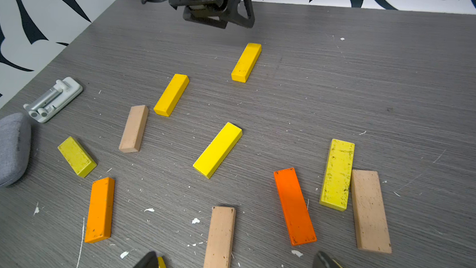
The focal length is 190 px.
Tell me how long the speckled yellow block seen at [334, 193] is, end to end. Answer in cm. around 8.8 cm
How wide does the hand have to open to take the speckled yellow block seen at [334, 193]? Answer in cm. around 3.1 cm
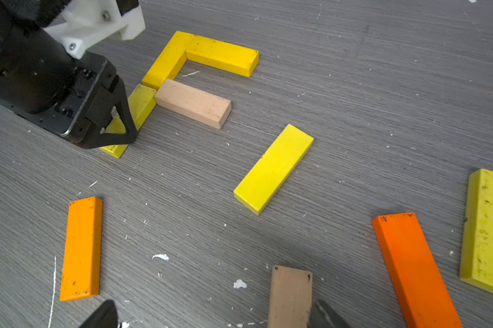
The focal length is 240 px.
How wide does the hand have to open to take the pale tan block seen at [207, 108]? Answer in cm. around 3.3 cm
